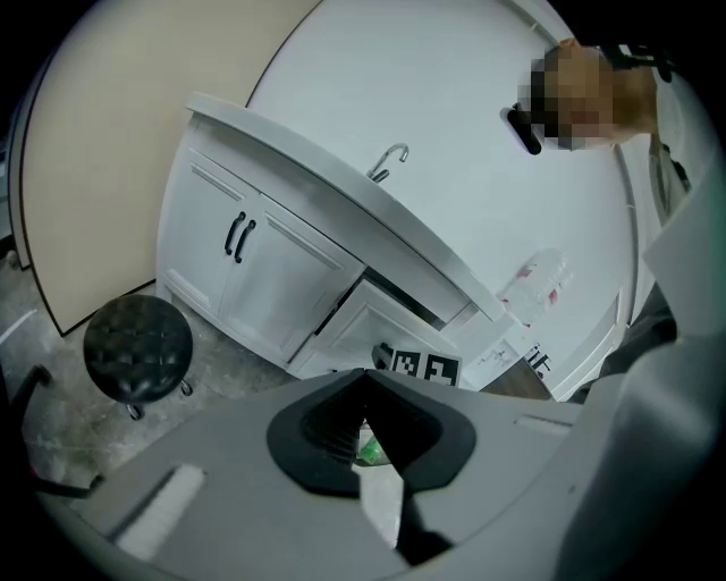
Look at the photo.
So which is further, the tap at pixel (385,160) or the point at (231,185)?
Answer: the tap at pixel (385,160)
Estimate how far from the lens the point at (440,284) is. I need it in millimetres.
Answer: 395 millimetres
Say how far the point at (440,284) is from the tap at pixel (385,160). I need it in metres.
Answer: 0.552 metres
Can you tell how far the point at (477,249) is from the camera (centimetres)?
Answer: 79.0 centimetres
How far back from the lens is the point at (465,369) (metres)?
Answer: 0.791 metres
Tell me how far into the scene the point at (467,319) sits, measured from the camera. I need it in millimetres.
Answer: 444 millimetres
